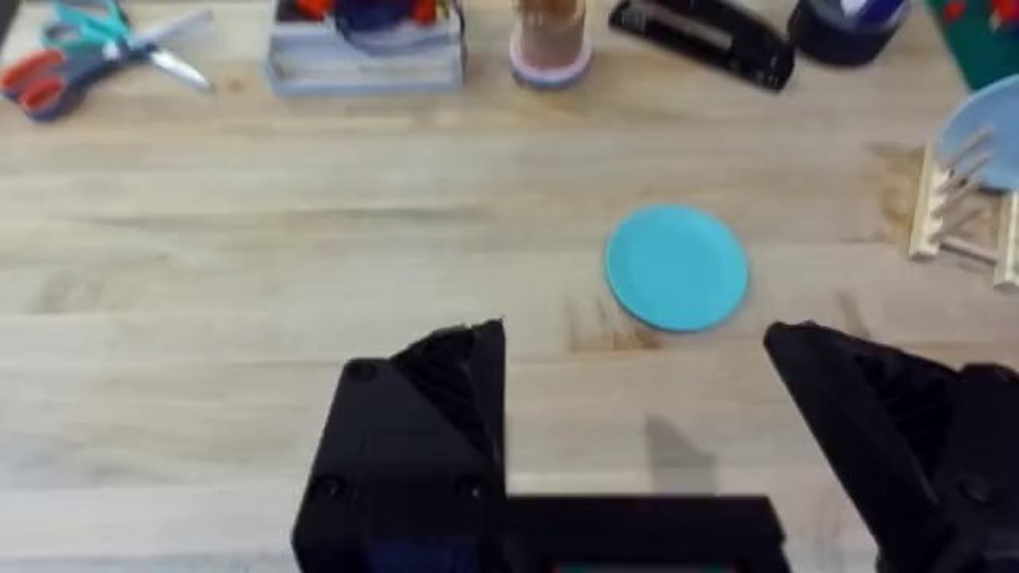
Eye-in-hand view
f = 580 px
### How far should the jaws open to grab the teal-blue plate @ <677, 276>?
0.115m.

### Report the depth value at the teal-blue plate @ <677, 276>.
0.476m.

